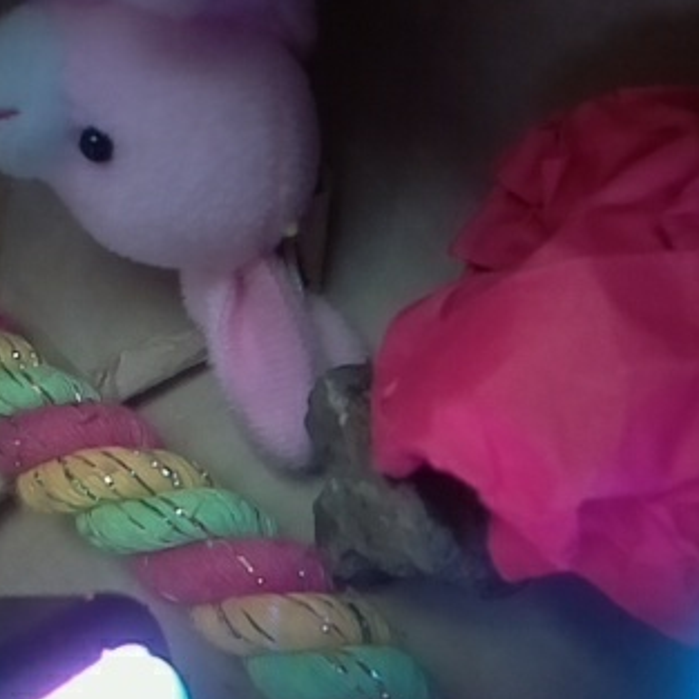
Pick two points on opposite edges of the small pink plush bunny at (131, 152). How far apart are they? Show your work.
Actual span ≈ 3.7 cm
Edge pixels: (2, 169), (316, 130)
Apparent span = √((316 − 2)² + (169 − 130)²) = 316 px
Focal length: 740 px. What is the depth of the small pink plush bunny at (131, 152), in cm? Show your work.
Distance from the camera = focal length × actual span / apparent span = 740 × 3.7 / 316 = 8.7 cm
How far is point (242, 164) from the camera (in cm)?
8.7
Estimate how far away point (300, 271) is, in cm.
10.7
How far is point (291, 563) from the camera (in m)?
0.100
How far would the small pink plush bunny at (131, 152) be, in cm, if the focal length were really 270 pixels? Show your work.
Distance from the camera = focal length × actual span / apparent span = 270 × 3.7 / 316 = 3.2 cm
